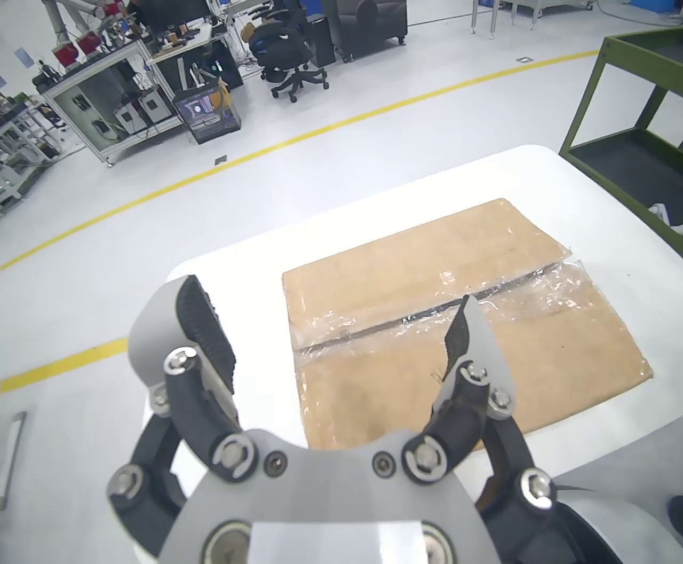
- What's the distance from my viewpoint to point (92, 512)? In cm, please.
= 90.9
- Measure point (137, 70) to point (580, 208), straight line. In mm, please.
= 4170
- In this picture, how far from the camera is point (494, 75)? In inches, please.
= 81.7
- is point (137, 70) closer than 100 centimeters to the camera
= no
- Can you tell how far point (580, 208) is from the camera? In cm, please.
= 47.5
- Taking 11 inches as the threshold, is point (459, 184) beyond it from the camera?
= yes
